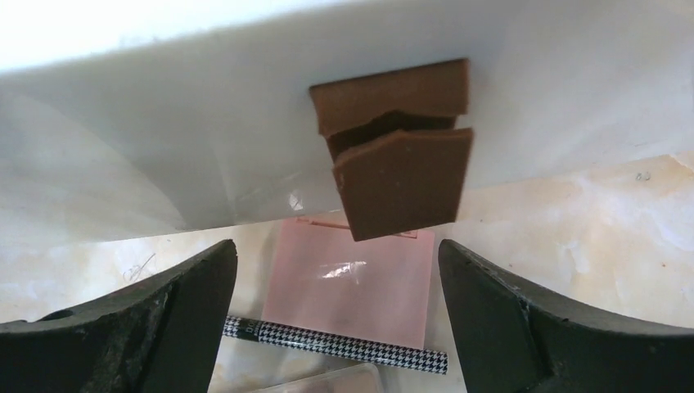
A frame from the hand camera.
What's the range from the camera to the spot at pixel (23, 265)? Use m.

The depth is 0.195 metres.

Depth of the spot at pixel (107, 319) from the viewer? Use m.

Estimated at 0.069 metres.

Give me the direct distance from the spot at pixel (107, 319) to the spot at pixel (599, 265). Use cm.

~18.5 centimetres

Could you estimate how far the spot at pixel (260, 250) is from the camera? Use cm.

The spot at pixel (260, 250) sits about 18.1 centimetres away.

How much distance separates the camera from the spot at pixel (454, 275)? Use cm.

12.9 centimetres, roughly.

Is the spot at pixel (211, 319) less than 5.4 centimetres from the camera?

nope

